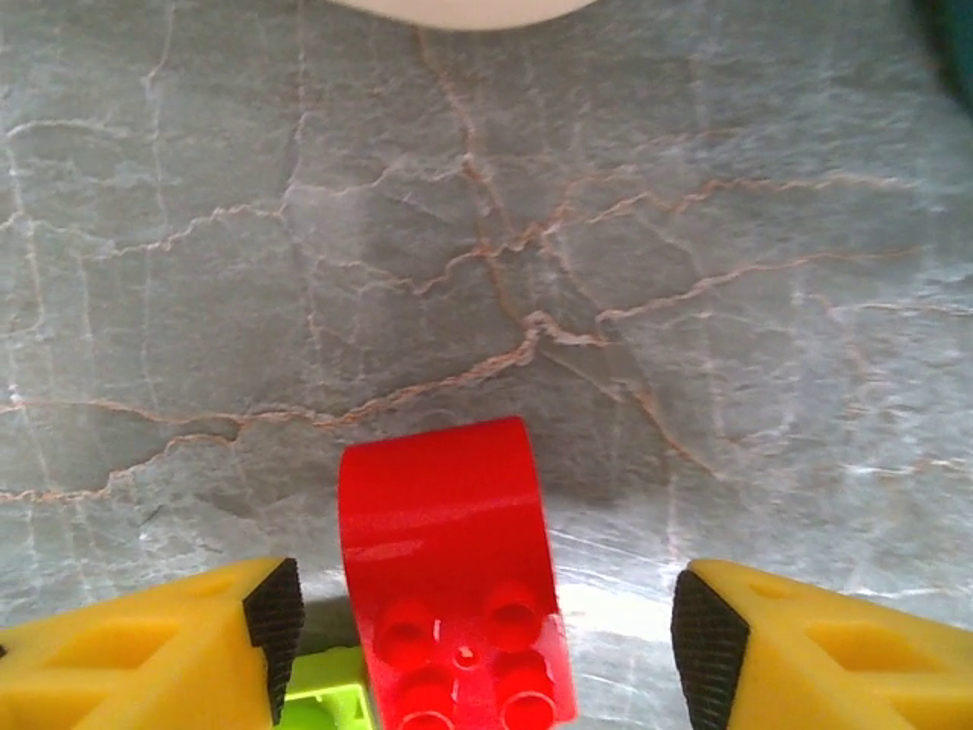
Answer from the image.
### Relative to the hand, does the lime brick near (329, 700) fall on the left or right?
left

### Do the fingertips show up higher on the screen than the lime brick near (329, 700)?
yes

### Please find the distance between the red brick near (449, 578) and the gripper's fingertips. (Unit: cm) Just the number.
0.7

